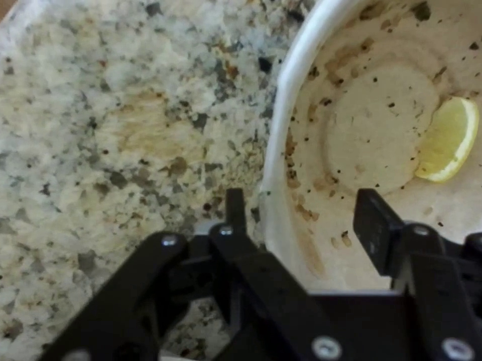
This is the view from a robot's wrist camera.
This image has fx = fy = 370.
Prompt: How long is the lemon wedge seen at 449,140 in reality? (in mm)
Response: 53 mm

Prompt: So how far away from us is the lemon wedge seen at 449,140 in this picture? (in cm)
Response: 22.6 cm

